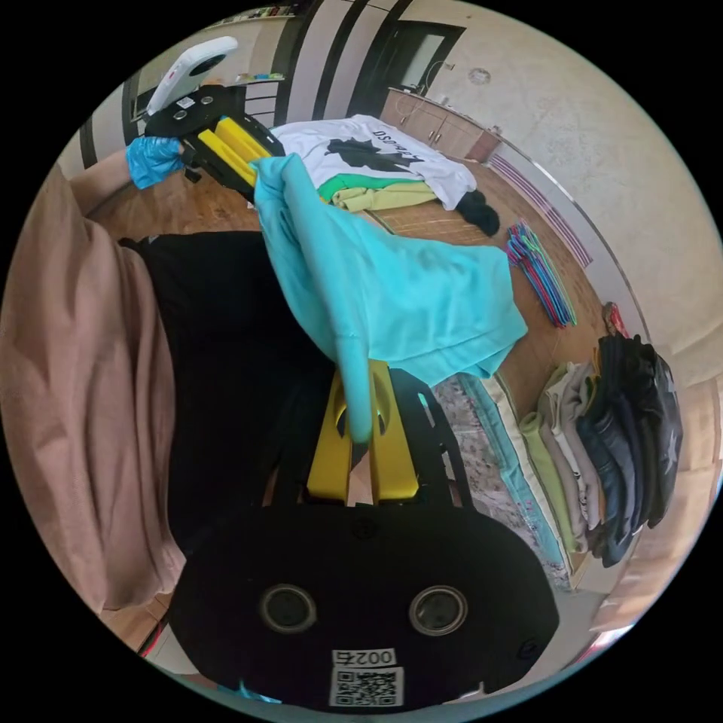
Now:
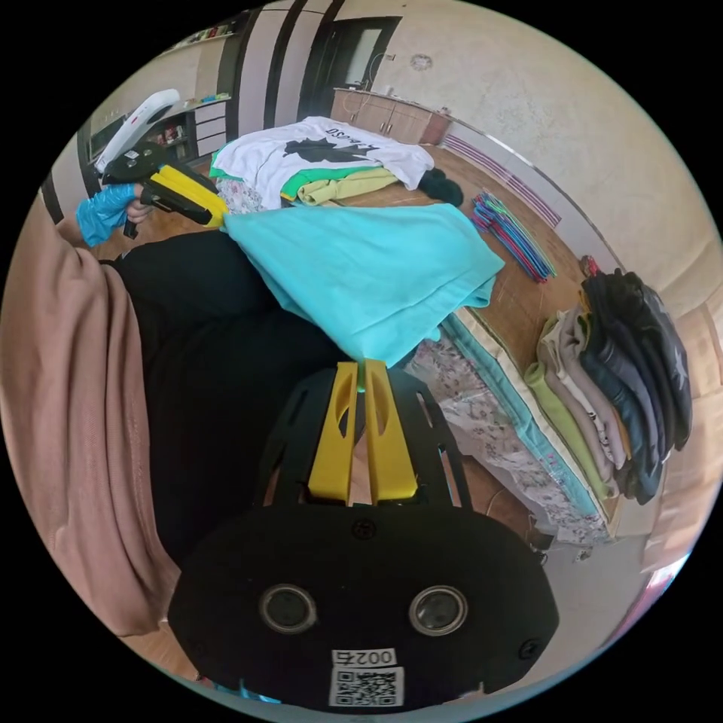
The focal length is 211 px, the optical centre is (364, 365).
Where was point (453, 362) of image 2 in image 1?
[455, 396]
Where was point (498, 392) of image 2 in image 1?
[492, 433]
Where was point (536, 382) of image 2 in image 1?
[530, 433]
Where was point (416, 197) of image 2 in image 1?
[452, 219]
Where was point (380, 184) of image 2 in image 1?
[418, 200]
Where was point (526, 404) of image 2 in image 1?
[515, 450]
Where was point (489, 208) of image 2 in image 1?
[522, 243]
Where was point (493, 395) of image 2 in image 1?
[486, 435]
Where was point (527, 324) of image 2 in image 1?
[535, 371]
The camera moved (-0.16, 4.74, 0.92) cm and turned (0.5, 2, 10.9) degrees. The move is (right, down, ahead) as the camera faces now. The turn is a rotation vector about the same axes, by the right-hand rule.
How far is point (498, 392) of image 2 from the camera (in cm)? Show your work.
Same point in image 1: (492, 433)
Lens distortion: too large to triangulate
Estimated depth ≈ 45.6 cm
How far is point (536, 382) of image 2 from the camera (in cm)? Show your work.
Same point in image 1: (530, 433)
Lens distortion: too large to triangulate
Estimated depth ≈ 39.7 cm
